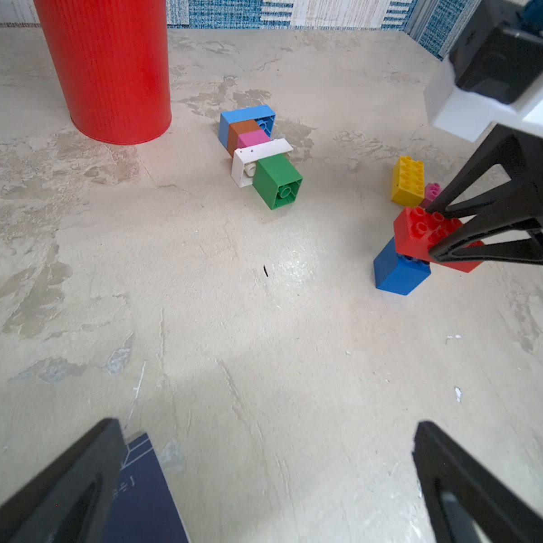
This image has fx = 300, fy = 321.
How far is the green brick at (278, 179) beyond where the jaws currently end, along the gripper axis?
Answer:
9.5 inches
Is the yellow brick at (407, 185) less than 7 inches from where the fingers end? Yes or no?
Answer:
no
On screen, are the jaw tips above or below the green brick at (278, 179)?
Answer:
below
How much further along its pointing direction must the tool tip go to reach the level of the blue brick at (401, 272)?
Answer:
6.8 inches
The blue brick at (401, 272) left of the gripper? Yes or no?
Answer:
no
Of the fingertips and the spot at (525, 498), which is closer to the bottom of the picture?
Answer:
the spot at (525, 498)
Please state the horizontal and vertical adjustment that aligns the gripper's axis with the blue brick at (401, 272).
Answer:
4.4 inches to the right; 1.5 inches down
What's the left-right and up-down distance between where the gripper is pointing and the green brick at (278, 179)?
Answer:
0.1 inches to the right; 0.9 inches up
